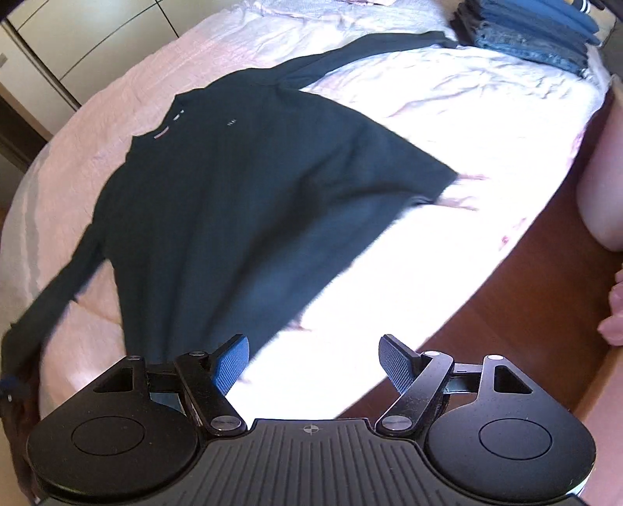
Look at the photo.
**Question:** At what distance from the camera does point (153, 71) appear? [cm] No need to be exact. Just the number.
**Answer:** 79

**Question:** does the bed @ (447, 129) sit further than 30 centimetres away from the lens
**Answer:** yep

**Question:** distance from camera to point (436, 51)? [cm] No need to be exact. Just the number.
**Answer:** 50

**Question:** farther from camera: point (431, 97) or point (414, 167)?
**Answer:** point (431, 97)

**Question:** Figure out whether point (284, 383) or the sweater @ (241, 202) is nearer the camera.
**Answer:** point (284, 383)

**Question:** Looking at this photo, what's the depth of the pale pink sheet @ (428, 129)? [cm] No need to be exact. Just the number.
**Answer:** 41

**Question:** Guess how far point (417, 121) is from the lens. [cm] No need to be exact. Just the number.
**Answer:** 42

